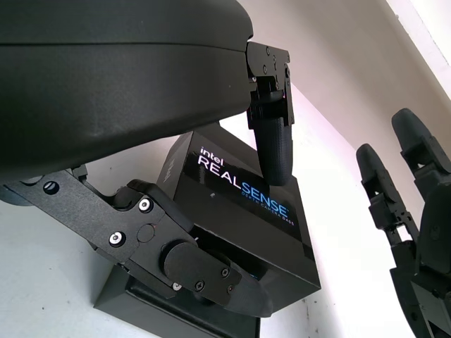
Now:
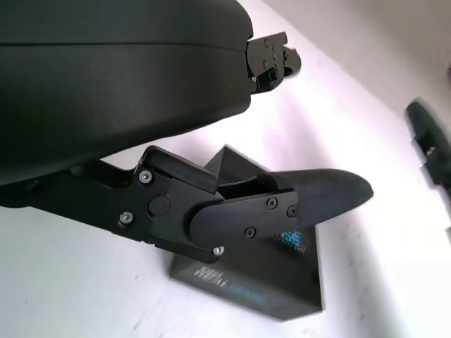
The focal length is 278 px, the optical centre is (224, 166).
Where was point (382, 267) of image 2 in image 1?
[328, 306]
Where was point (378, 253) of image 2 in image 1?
[325, 291]
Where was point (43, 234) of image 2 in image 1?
out of view
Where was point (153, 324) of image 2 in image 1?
out of view
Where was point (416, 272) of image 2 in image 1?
[360, 313]
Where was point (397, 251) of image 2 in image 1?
[344, 289]
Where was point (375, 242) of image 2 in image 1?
[323, 279]
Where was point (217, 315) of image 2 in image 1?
out of view
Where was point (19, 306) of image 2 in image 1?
out of view
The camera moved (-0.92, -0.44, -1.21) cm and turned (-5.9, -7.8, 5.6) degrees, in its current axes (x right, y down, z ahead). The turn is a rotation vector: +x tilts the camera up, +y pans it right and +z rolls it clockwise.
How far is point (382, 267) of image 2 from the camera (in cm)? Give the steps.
Match in image 1: (328, 306)
Lens distortion: small
Corrected for the turn = (328, 306) rotated by (5.9, 7.8, -5.6) degrees = (380, 267)
Parallax in x = 380 − 382 = -2 px, too small to triangulate
Depth by eye ≈ 30.7 cm
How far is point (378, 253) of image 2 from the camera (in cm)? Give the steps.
Match in image 1: (325, 291)
Lens distortion: small
Corrected for the turn = (325, 291) rotated by (5.9, 7.8, -5.6) degrees = (376, 252)
Parallax in x = 376 − 378 = -2 px, too small to triangulate
Depth by eye ≈ 31.6 cm
